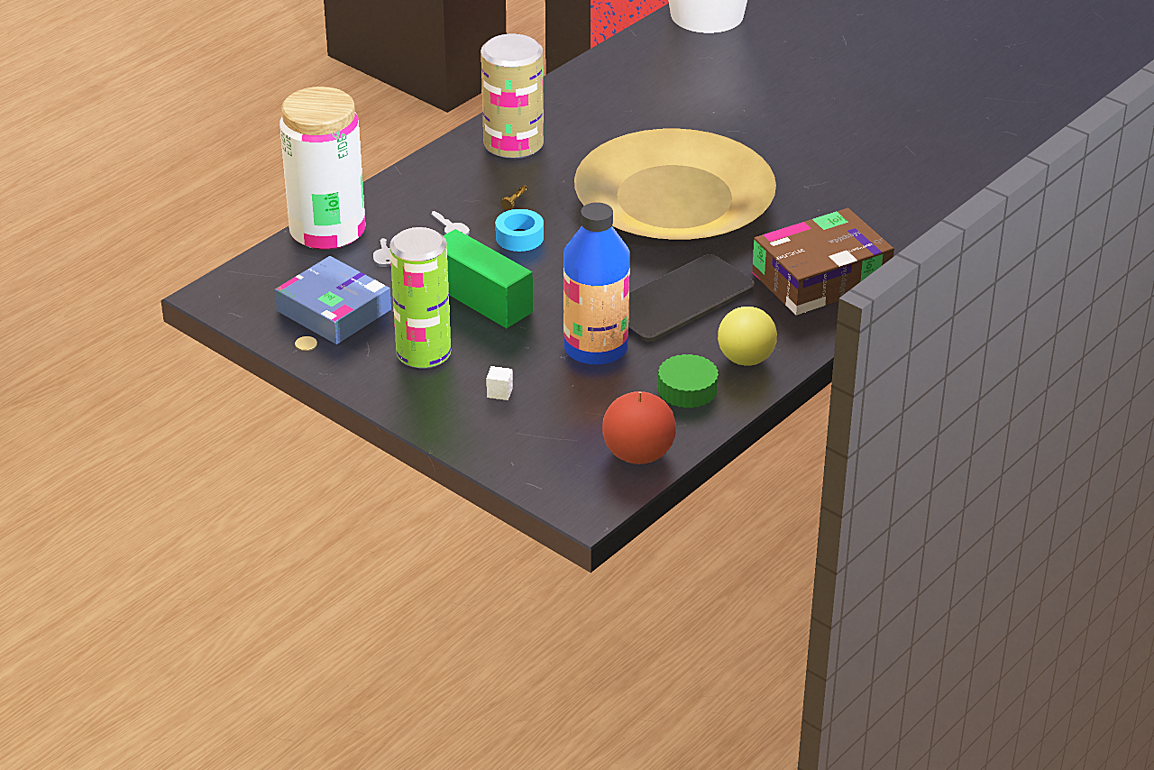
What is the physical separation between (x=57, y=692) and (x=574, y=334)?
122.6 cm

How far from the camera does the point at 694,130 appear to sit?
2.525 m

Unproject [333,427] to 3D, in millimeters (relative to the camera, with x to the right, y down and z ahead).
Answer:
(-375, 66, 3559)

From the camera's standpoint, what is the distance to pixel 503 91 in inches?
96.99

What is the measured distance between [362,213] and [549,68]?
6.008 feet

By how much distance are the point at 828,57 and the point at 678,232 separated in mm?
417

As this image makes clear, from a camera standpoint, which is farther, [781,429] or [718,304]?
[781,429]

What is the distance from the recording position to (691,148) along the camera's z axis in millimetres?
2513

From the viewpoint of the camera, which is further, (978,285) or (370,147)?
(370,147)

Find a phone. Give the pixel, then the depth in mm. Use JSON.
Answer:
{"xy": [684, 297], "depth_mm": 2306}

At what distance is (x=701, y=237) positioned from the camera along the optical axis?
2364 mm

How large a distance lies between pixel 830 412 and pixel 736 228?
68.4 centimetres

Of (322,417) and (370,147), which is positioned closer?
(322,417)

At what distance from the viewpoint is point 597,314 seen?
2.195 m

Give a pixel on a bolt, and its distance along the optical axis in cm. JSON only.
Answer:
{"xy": [509, 201], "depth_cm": 243.2}

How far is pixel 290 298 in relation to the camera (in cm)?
227.2

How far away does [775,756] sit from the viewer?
3.027 m

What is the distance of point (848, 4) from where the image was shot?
2790 millimetres

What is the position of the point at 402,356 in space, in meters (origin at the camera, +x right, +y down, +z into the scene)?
(-0.167, -0.027, 2.223)
